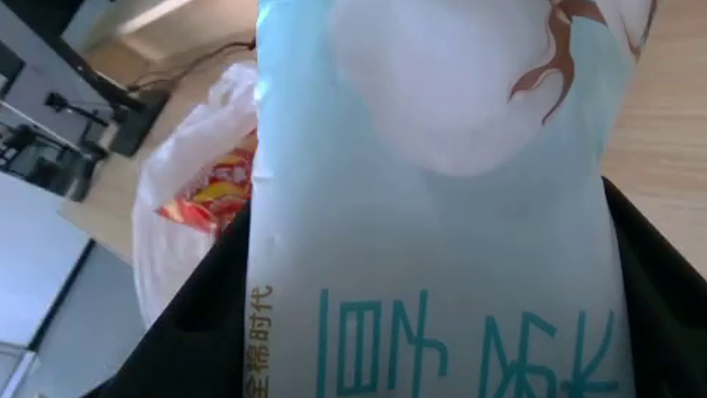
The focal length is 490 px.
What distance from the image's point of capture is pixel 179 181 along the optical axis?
1.935ft

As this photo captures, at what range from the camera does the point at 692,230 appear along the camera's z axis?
0.886ft

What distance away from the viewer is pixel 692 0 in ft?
1.11

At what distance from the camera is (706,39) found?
1.043 feet

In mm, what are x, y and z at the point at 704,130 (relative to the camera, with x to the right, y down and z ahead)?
(227, -44, 291)

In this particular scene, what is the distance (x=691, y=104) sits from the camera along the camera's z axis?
1.001ft

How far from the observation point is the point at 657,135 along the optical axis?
12.25 inches

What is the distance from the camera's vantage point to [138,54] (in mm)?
1189

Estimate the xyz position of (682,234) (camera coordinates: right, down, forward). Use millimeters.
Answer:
(199, 21, 273)

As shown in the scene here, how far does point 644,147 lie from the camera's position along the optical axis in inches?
12.35

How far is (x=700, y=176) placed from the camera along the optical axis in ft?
0.92

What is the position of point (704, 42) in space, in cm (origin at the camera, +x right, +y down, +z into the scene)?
(24.8, -11.1, 31.8)
